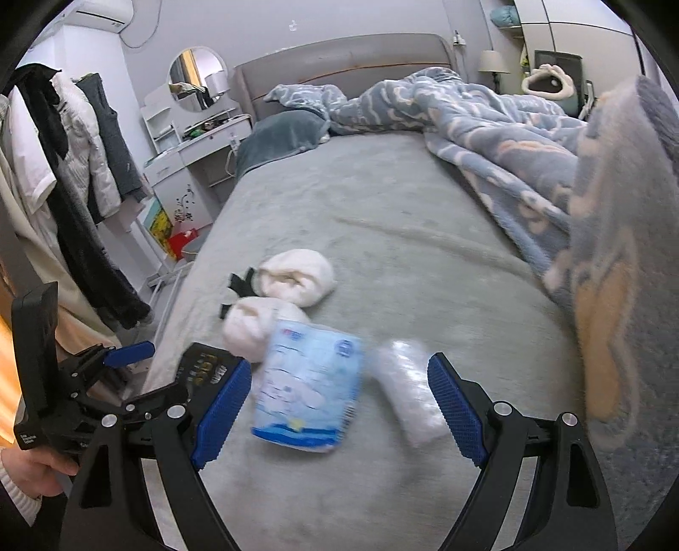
Prompt: Let me check the distance from the blue pack at (x=307, y=392) to the point at (x=370, y=266).
Response: Around 16.3 centimeters.

Prompt: Let me check the distance from the point at (x=457, y=254) to the point at (x=245, y=432).
Response: Around 25.3 centimeters.

Prompt: Let me check the distance from the point at (x=341, y=63) to the point at (x=307, y=117).
Response: Around 82.1 centimeters.

Prompt: Let me check the distance from the point at (x=222, y=148) to the point at (x=452, y=396).
Response: Around 173.1 centimeters.

Prompt: Farther one, the point at (x=307, y=117) or the blue pack at (x=307, y=392)?
Response: The point at (x=307, y=117).

Prompt: Check whether the distance from the camera to the point at (x=222, y=148) is below 60 centimeters. Reply YES or NO.
Response: NO.

Prompt: Tell me how far into the scene the point at (x=452, y=396) sits, measured from the camera.
Response: Around 8.3 centimeters.

